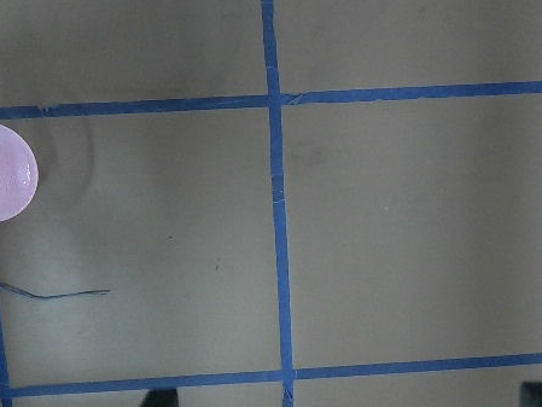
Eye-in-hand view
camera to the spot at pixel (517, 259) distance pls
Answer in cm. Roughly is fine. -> 48 cm
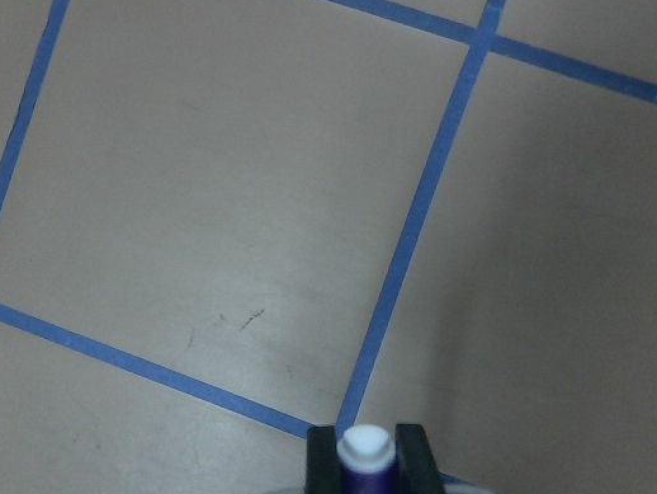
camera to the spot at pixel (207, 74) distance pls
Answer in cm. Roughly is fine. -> 34 cm
